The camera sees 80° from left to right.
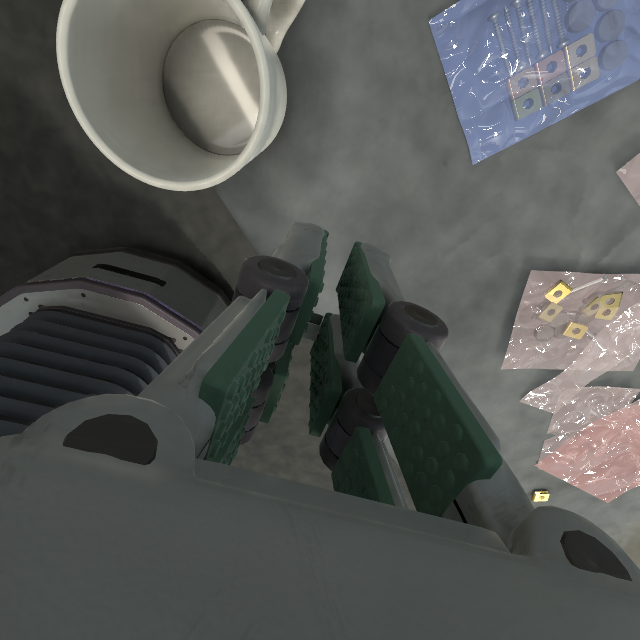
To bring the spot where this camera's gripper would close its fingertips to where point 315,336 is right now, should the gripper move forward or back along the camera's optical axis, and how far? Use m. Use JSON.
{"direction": "forward", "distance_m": 0.020}

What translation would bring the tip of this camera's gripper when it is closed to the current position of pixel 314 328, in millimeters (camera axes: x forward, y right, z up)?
(18, -1, -4)

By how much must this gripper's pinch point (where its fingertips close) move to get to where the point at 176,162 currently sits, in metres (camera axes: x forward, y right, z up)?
(0.063, -0.072, 0.079)

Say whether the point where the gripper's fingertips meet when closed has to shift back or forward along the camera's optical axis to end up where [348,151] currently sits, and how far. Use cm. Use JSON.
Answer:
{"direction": "forward", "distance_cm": 11.4}

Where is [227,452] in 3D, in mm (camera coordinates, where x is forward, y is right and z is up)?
(81, -20, -28)

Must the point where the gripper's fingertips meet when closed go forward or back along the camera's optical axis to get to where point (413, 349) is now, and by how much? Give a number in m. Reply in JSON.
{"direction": "back", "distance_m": 0.049}

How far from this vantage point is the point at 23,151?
823 millimetres

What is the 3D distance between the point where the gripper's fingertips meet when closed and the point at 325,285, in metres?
0.161

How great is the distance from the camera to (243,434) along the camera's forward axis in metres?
0.093

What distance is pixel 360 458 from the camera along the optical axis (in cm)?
9.1

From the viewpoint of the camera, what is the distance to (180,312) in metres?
0.748

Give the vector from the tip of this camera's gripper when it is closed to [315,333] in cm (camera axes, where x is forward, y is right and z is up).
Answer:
(1.9, -0.1, -0.6)

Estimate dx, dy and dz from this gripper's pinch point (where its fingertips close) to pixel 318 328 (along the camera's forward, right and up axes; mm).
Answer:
(18, 0, -4)

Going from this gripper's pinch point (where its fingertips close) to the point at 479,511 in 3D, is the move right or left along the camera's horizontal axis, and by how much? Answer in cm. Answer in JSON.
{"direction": "right", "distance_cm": 2.4}

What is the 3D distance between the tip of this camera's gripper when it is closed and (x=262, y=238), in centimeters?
15.9

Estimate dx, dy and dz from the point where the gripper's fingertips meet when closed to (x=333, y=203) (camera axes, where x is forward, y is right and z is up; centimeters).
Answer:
(13.0, 1.0, 7.9)

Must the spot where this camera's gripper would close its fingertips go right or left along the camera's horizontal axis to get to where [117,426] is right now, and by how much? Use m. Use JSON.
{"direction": "left", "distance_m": 0.020}
